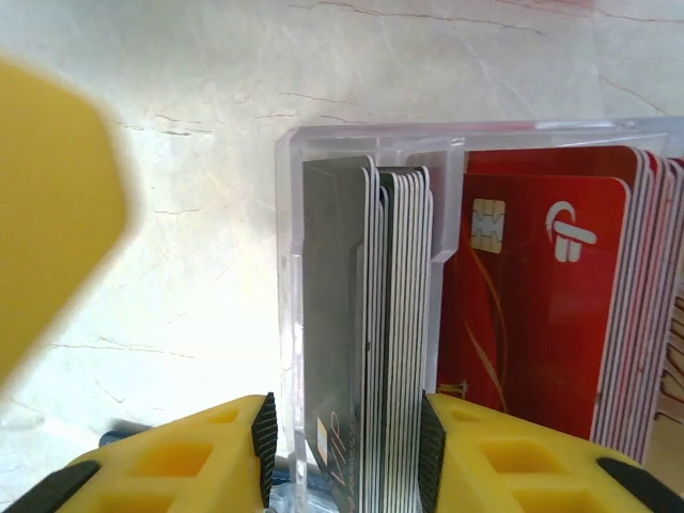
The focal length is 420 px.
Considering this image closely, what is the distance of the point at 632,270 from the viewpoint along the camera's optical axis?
7.0 centimetres

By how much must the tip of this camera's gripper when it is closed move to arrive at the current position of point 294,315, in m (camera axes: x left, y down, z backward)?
(0.016, -0.015, -0.053)

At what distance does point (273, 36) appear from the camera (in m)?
0.128

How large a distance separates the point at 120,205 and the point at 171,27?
62mm

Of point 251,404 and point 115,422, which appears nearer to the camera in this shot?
point 251,404

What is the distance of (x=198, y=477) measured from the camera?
6.0 centimetres

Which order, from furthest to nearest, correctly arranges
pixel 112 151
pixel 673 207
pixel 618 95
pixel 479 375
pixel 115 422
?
pixel 115 422
pixel 112 151
pixel 618 95
pixel 479 375
pixel 673 207

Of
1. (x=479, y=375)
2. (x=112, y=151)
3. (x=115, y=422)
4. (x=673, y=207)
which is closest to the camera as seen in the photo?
(x=673, y=207)

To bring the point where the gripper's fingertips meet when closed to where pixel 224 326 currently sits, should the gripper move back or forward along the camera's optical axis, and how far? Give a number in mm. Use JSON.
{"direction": "forward", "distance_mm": 59}

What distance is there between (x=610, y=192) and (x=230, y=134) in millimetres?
109

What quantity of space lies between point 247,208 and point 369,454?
0.087 m

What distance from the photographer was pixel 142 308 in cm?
15.6

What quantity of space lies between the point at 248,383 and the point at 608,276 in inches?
4.83

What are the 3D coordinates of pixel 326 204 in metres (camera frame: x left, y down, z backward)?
(0.002, -0.012, -0.094)

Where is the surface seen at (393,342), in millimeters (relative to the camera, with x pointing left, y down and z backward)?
(-11, 16, -81)

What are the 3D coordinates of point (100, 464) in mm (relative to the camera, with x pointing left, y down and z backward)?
(36, 31, -63)

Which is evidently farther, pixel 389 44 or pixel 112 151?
pixel 112 151

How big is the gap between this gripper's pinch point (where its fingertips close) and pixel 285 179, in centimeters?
7.7

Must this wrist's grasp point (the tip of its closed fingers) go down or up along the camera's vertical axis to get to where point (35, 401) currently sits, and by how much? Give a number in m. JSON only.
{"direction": "down", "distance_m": 0.025}

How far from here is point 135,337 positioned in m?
0.159

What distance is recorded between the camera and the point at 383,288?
3.10 inches

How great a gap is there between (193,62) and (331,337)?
0.100m

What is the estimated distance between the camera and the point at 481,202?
9.0 cm

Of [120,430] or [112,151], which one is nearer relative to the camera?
[112,151]

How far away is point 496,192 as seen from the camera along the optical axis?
0.087 m

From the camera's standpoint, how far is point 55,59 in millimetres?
141

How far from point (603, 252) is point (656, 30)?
8.2 centimetres
